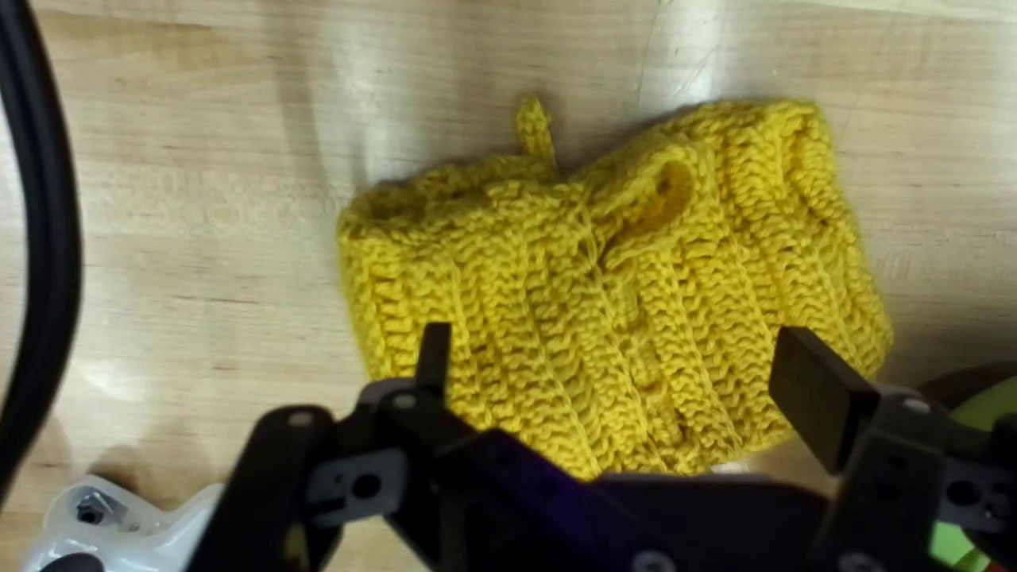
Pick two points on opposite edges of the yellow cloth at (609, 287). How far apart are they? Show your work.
True size ≈ 18.8 cm
Endpoints: (366, 363), (850, 212)
Size in the image = √((850 - 366)² + (363 - 212)²) = 507 px
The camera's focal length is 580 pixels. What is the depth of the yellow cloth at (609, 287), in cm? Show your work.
Depth = focal length × true size / size in the image = 580 × 18.8 / 507 = 21.5 cm
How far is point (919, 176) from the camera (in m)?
0.238
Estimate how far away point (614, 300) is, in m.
0.213
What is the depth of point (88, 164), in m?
0.222
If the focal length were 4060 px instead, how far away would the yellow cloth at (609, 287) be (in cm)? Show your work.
Depth = focal length × true size / size in the image = 4060 × 18.8 / 507 = 150.5 cm
